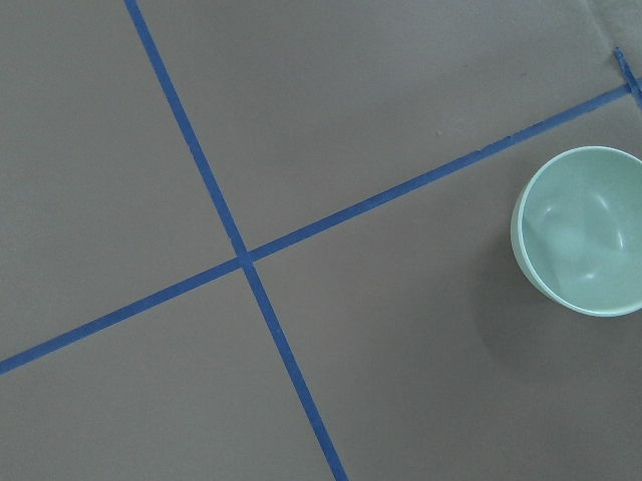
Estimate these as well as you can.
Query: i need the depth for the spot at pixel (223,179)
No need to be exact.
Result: 413 mm
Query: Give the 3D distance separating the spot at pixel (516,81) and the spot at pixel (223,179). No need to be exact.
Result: 289 mm
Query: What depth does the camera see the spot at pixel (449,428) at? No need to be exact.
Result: 403 mm
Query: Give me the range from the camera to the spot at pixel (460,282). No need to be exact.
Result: 417 mm
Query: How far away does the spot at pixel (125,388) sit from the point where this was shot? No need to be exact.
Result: 390 mm
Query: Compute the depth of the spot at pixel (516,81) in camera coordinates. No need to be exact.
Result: 440 mm
